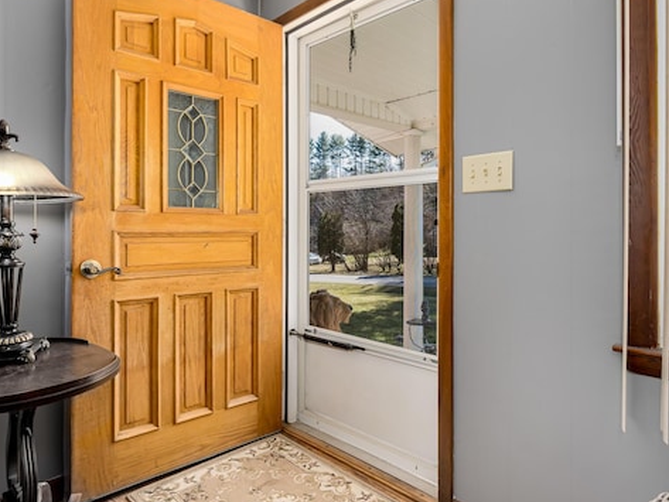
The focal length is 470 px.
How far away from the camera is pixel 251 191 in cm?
224

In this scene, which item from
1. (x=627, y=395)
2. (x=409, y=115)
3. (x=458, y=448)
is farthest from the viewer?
(x=409, y=115)

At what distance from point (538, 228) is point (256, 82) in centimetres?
146

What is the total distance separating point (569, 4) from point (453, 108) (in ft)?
1.47

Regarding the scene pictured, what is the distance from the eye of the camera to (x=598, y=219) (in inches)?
52.1

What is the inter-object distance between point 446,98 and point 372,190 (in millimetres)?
623

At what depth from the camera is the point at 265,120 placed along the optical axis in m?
2.25

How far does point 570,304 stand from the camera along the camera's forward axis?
1.39m

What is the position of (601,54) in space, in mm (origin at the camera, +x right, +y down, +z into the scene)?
(744, -548, 1301)

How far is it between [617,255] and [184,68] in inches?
68.9

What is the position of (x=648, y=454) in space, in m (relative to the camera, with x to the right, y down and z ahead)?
(0.83, 0.54, 1.26)

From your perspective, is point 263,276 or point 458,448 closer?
point 458,448

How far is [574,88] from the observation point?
1.35m

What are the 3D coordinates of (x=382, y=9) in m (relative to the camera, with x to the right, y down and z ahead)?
(0.21, -1.07, 2.04)

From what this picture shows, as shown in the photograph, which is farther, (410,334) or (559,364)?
(410,334)

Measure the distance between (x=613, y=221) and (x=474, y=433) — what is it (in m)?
0.84

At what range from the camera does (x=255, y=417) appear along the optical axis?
2.27 meters

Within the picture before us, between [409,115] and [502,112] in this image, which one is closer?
[502,112]

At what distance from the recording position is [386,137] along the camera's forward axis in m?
2.09

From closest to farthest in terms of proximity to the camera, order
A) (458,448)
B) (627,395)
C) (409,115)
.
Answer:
(627,395)
(458,448)
(409,115)

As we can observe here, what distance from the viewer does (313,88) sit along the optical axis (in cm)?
240

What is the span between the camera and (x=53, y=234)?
71.8 inches

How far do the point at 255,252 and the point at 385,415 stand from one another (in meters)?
0.96
